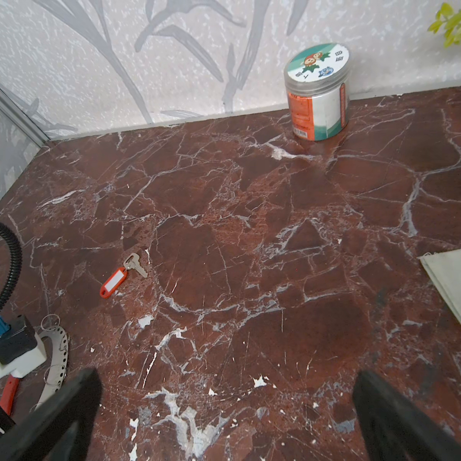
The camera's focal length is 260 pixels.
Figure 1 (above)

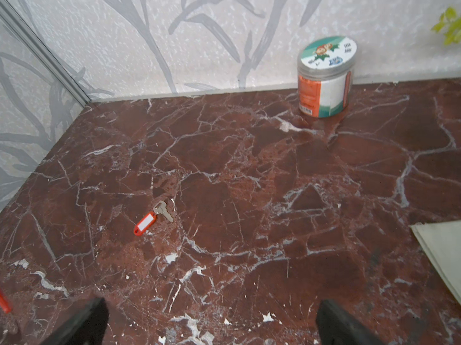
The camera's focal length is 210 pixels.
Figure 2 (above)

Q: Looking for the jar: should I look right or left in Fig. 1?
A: right
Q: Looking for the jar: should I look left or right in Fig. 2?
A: right
